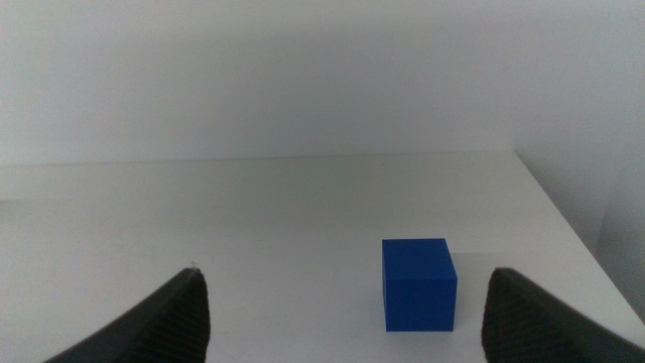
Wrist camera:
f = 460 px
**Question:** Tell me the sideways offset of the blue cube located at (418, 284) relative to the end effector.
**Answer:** Right by 6.0 cm

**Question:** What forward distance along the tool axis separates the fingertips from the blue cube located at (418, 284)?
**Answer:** Around 17.4 cm

